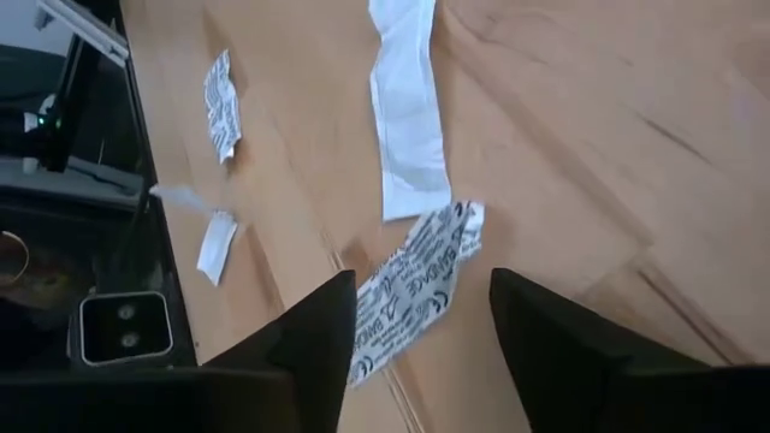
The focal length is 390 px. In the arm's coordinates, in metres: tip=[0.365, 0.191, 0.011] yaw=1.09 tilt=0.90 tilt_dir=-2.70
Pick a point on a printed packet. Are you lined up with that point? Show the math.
Printed packet: pixel (414, 285)
Where the gripper would land if lowered vertically: (462, 281)
Error right in the image ≈ -0.018 m
Error up in the image ≈ -0.002 m
Image right, in the arm's axes = (cos(yaw), sin(yaw)) = (cos(1.09), sin(1.09)) = (0.462, 0.887)
Image up, in the arm's axes = (-sin(yaw), cos(yaw)) = (-0.887, 0.462)
Move = error right × image right + error up × image up = -0.018 × (0.462, 0.887) + (-0.002) × (-0.887, 0.462) = (-0.007, -0.017) m
New position = tip + move = (0.365, 0.191) + (-0.007, -0.017) = (0.358, 0.174) m
Distance to move = √((-0.007)² + (-0.017)²) = 0.018 m
Lined up (within 0.02 m)? 0.018 < 0.02, so yes
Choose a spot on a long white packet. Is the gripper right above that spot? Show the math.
Long white packet: pixel (407, 120)
Where the gripper would land if lowered vertically: (462, 281)
Error right in the image ≈ -0.020 m
Error up in the image ≈ 0.056 m
Image right, in the arm's axes = (cos(yaw), sin(yaw)) = (cos(1.09), sin(1.09)) = (0.462, 0.887)
Image up, in the arm's axes = (-sin(yaw), cos(yaw)) = (-0.887, 0.462)
Move = error right × image right + error up × image up = -0.020 × (0.462, 0.887) + 0.056 × (-0.887, 0.462) = (-0.059, 0.008) m
New position = tip + move = (0.365, 0.191) + (-0.059, 0.008) = (0.306, 0.199) m
Distance to move = √((-0.059)² + 0.008²) = 0.060 m
Lined up (within 0.02 m)? 0.060 ≥ 0.02, so no
